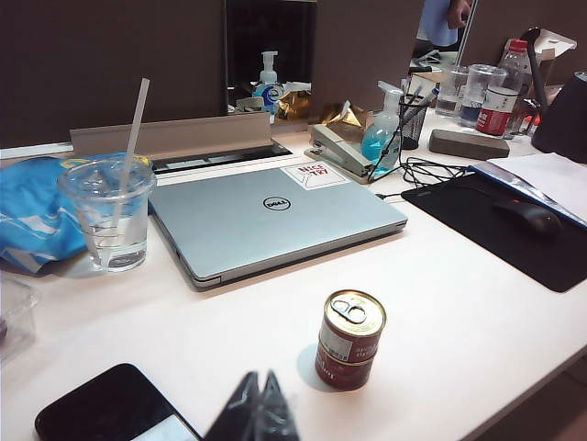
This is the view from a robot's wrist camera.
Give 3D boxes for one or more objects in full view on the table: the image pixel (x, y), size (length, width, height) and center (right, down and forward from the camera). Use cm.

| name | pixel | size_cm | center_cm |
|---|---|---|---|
| small brown can | [353, 322] | [5.1, 5.0, 7.3] | [4.9, 11.1, 37.9] |
| small brown can | [339, 375] | [4.9, 1.7, 3.4] | [4.3, 13.6, 37.6] |

